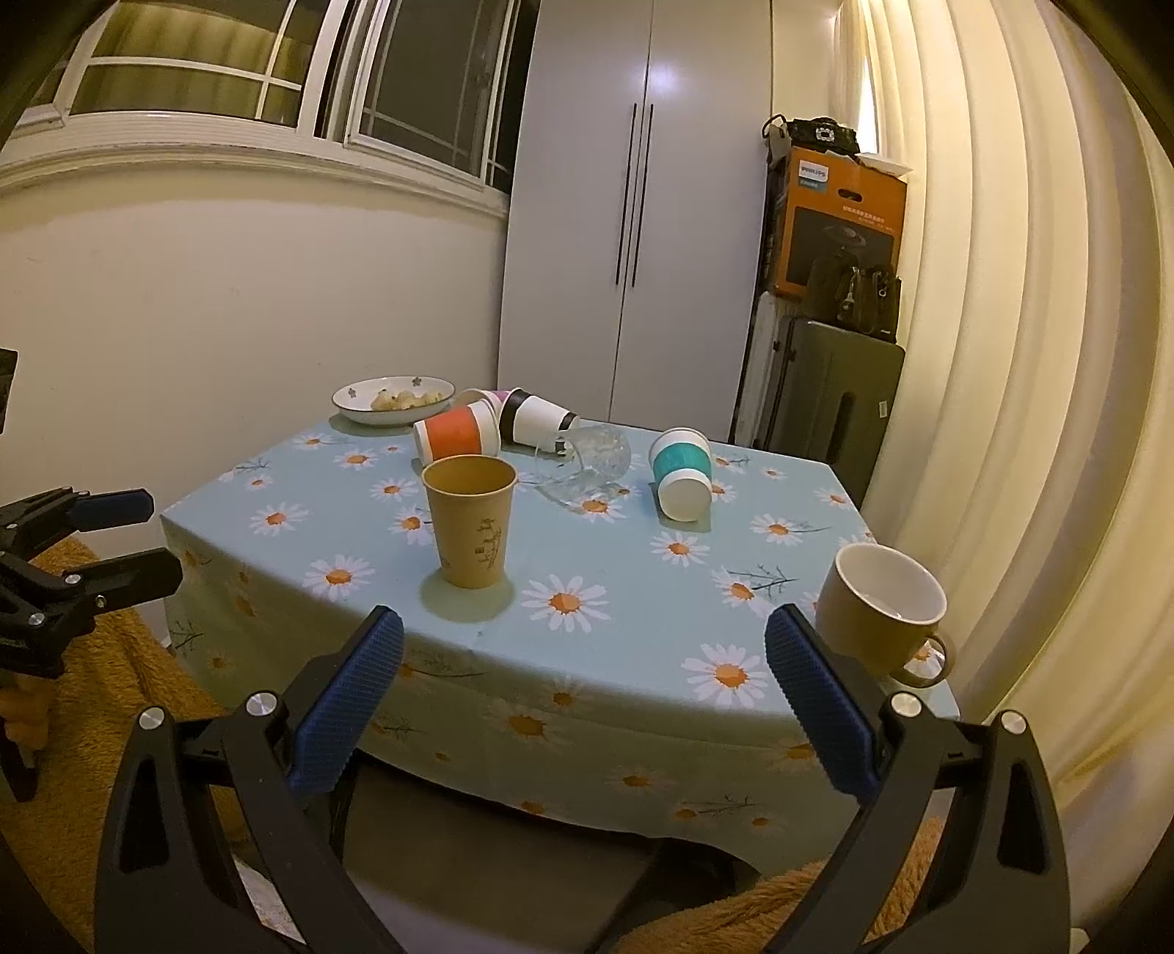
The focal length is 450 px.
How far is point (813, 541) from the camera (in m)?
0.44
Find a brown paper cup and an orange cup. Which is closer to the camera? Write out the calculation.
Brown paper cup: pixel (475, 518), depth ~ 30.2 cm
Orange cup: pixel (467, 428), depth ~ 50.3 cm
Compare the depths: 30.2 < 50.3
Closer: brown paper cup
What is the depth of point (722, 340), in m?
1.63
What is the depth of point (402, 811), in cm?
47.6
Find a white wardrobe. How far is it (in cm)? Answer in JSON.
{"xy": [633, 233], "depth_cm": 152.9}
